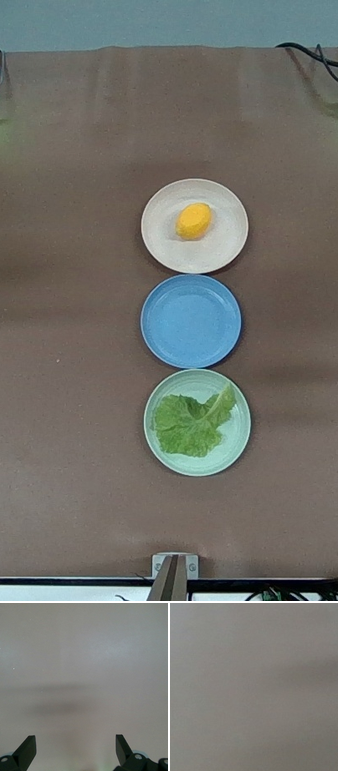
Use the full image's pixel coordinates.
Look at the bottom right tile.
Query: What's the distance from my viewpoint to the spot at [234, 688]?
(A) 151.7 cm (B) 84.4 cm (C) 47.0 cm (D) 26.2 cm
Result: C
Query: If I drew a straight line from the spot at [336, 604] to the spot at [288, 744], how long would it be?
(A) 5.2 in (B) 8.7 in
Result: B
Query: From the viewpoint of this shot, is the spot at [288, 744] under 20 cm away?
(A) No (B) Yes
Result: A
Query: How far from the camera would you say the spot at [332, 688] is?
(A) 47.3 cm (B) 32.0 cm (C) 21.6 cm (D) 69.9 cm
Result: A
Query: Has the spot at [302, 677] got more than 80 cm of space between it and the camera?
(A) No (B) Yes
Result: A
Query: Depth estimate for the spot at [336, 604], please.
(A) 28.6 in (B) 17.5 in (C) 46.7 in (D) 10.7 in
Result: B
